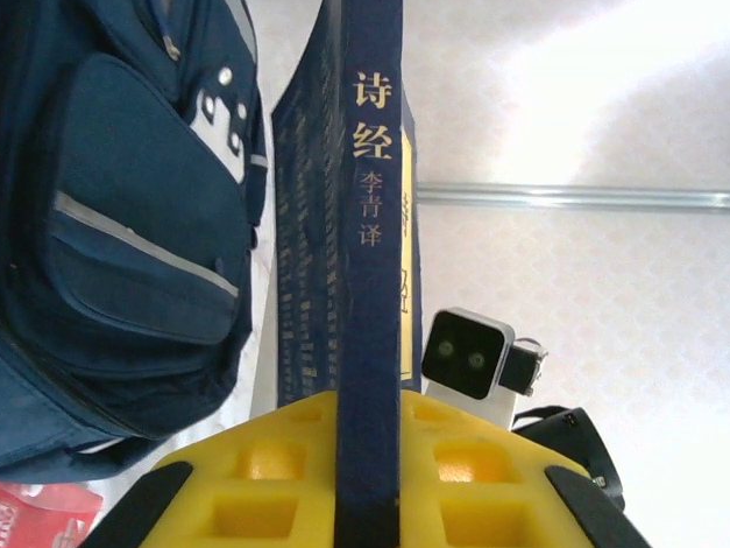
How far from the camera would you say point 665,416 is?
77.6 centimetres

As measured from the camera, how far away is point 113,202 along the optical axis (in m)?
0.264

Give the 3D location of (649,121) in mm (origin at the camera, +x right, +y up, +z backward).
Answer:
(443, 237, -705)

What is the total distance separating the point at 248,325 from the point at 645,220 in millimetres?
823

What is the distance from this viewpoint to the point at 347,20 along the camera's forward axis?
0.068m

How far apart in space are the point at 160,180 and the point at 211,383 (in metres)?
0.164

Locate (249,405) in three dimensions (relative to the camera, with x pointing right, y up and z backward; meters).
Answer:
(-0.197, -0.224, -0.777)

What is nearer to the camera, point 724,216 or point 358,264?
point 358,264

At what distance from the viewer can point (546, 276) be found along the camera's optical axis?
88.0 centimetres

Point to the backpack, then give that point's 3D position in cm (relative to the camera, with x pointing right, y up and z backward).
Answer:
[120, 229], at (-14.7, 2.7, -27.1)

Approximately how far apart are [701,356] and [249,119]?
0.849 meters

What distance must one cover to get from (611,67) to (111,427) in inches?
27.44

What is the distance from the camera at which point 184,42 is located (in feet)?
1.176

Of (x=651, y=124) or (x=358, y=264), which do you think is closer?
(x=358, y=264)

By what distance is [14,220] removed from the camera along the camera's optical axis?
215 mm

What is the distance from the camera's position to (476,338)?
0.247 metres

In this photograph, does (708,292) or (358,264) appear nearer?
(358,264)

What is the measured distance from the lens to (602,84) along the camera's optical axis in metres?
0.642
